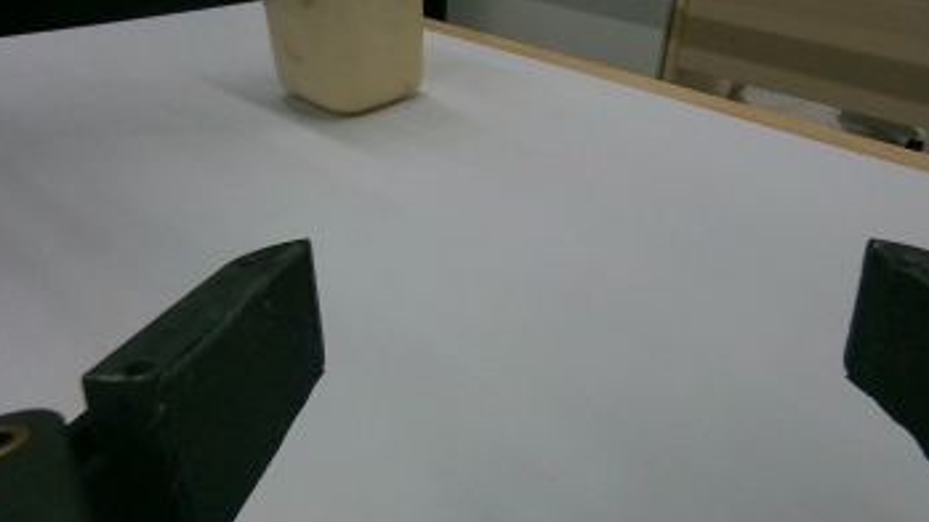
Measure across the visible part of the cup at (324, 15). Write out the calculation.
True size ~ 9.7 cm
Opposite edges: (267, 15), (421, 15)
Size in the image = 421 - 267 = 154 px
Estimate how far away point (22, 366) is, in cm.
19.1
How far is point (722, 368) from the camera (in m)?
0.21
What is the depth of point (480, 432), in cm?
18.0
